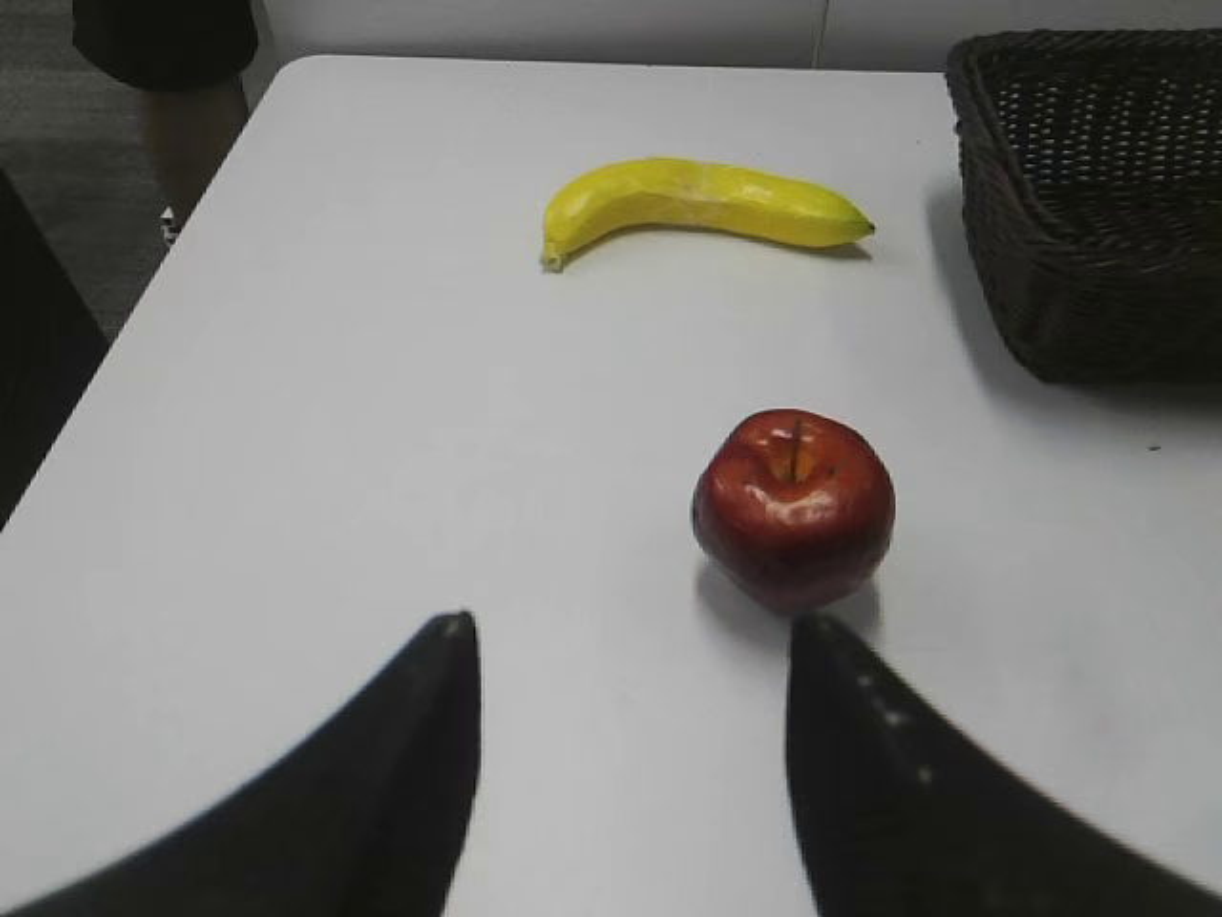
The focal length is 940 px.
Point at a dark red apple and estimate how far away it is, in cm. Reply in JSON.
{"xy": [791, 503], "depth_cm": 32.2}
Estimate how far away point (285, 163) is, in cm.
57.2
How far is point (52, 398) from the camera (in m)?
1.053
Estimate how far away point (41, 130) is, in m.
2.009
